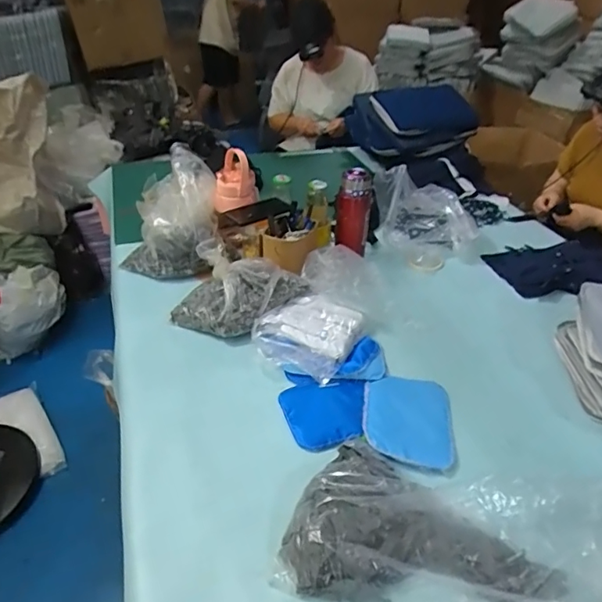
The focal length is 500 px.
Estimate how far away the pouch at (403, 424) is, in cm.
85.4
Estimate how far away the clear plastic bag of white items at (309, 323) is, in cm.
104.8
